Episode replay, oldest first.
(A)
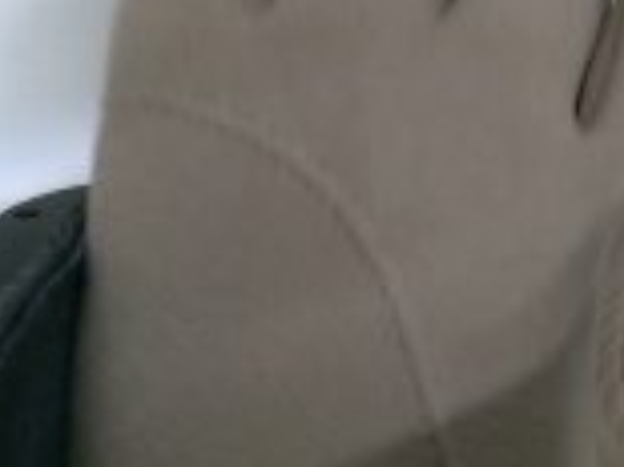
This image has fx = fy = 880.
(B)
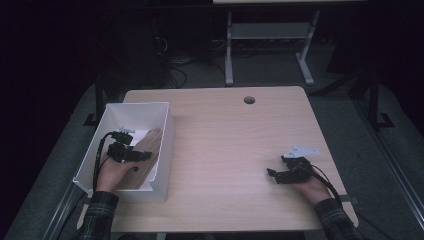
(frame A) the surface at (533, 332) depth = 8.8 cm.
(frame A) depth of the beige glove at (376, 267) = 8.7 cm.
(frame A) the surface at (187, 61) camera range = 9.3 cm.
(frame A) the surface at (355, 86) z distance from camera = 9.3 cm.
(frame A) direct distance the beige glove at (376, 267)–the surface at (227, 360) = 1.7 cm.
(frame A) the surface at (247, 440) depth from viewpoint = 8.3 cm.
